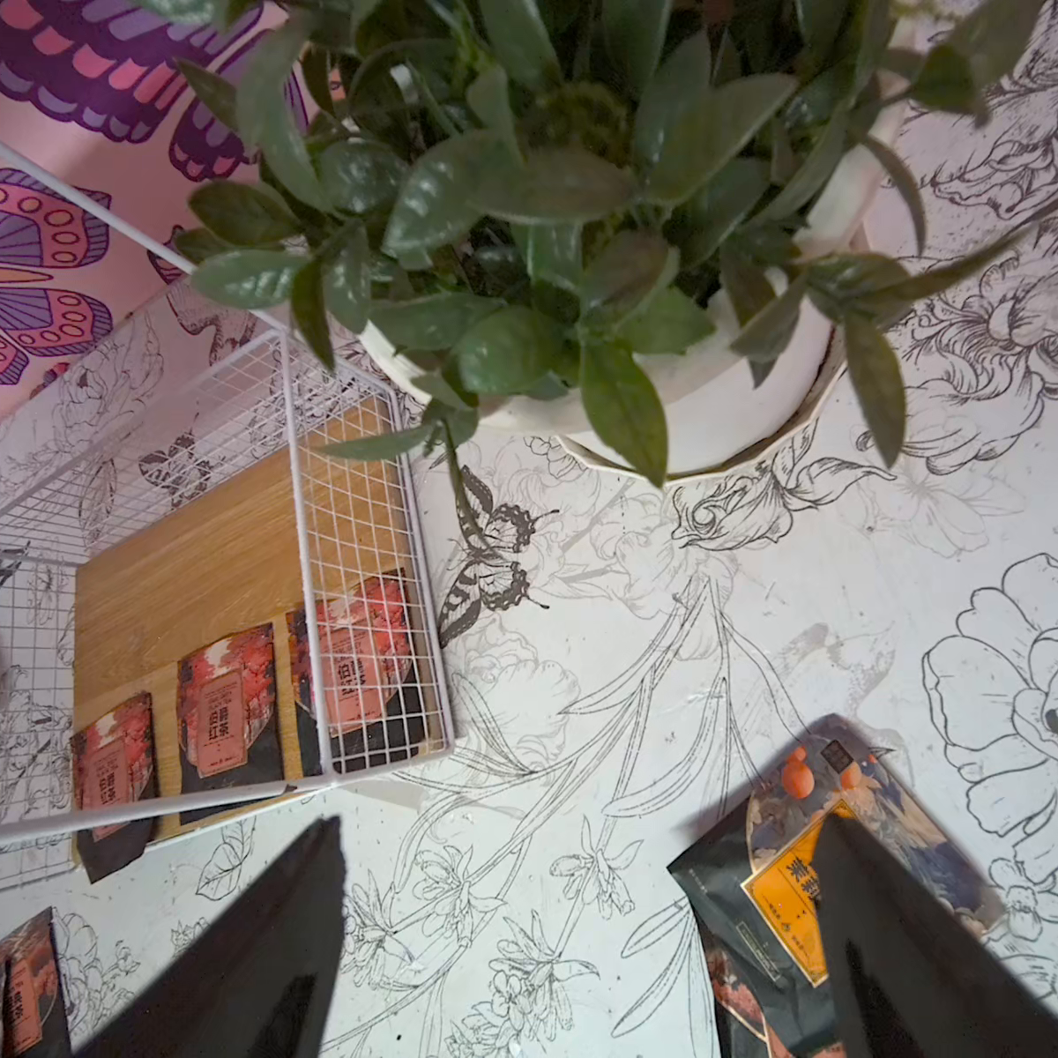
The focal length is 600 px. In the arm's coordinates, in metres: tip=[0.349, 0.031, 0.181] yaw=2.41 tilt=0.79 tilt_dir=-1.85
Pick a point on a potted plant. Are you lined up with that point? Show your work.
Potted plant: pixel (567, 196)
Spot straight below the gripper: (745, 743)
Error right in the image ≈ 0.005 m, ignoring height (the point only appears left of the landing spot because of the viewpoint)
Error up in the image ≈ 0.097 m
Image right, in the arm's axes = (cos(yaw), sin(yaw)) = (cos(2.41), sin(2.41)) = (-0.744, 0.668)
Image up, in the arm's axes = (-sin(yaw), cos(yaw)) = (-0.668, -0.744)
Move = error right × image right + error up × image up = 0.005 × (-0.744, 0.668) + 0.097 × (-0.668, -0.744) = (-0.069, -0.069) m
Goal = tip + move = (0.349, 0.031) + (-0.069, -0.069) = (0.280, -0.038) m
Length of the move = √((-0.069)² + (-0.069)²) = 0.098 m
Lined up (within 0.02 m)? 0.098 ≥ 0.02, so no
